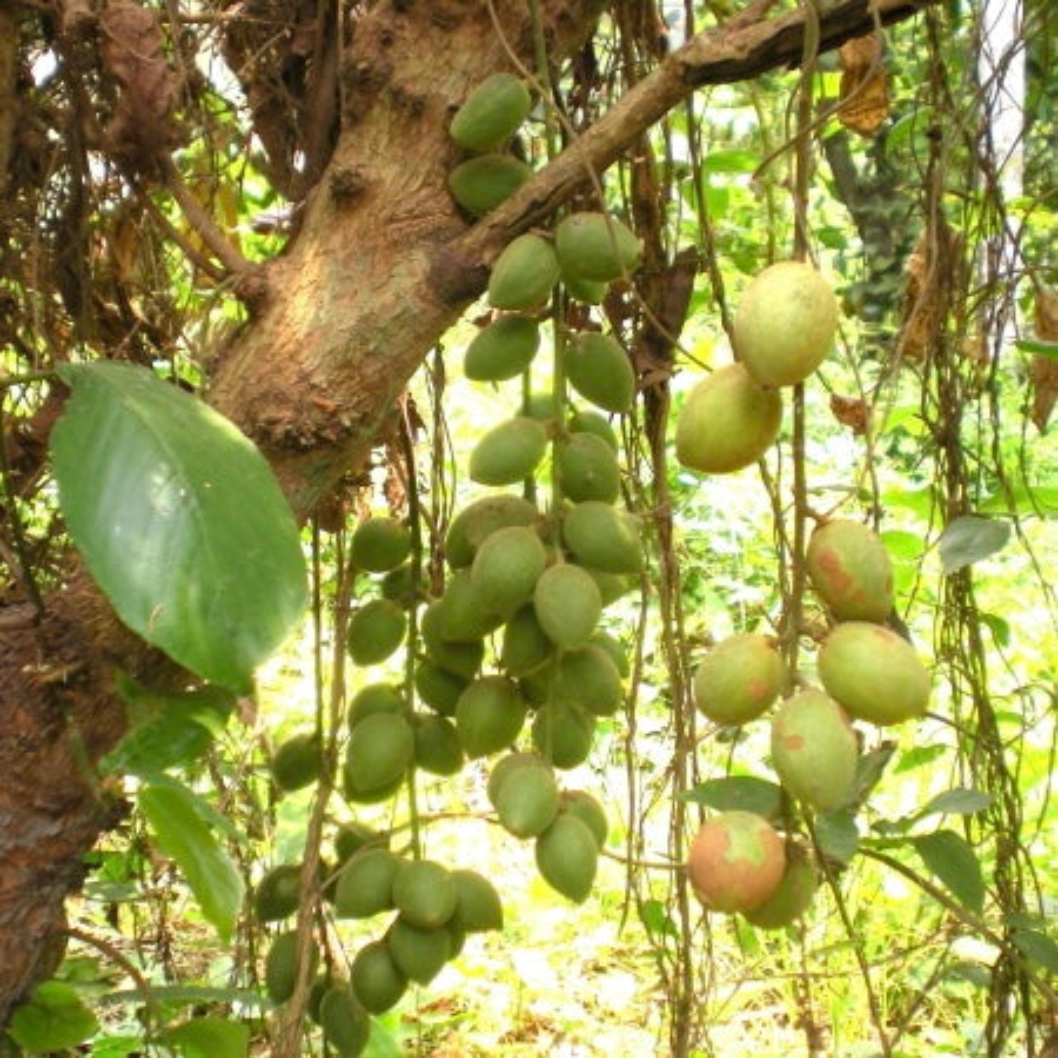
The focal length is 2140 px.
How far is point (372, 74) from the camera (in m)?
0.739
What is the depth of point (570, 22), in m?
0.777
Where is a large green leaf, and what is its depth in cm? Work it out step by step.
Pixel: (177, 520)
Endpoints: (81, 365), (262, 659)
Size in pixels = sqrt((262 - 81)^2 + (659 - 365)^2) = 345 px
True size: about 9.0 cm
Depth = focal length * true size / size in pixels = 2140 * 9.0 / 345 = 55.8 cm
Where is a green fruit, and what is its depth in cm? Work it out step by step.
Pixel: (786, 323)
Endpoints: (767, 384), (802, 262)
Size in pixels = sqrt((802 - 767)^2 + (384 - 262)^2) = 127 px
True size: about 3.4 cm
Depth = focal length * true size / size in pixels = 2140 * 3.4 / 127 = 57.3 cm
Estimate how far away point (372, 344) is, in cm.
70.4
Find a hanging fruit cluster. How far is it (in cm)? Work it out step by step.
Pixel: (758, 661)
Endpoints: (786, 262), (795, 915)
Size in pixels = sqrt((795 - 786)^2 + (915 - 262)^2) = 653 px
True size: about 17.8 cm
Depth = focal length * true size / size in pixels = 2140 * 17.8 / 653 = 58.3 cm
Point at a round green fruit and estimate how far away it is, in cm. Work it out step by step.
Pixel: (727, 422)
Endpoints: (687, 466), (760, 386)
Size in pixels = sqrt((760 - 687)^2 + (466 - 386)^2) = 108 px
True size: about 3.1 cm
Depth = focal length * true size / size in pixels = 2140 * 3.1 / 108 = 61.4 cm
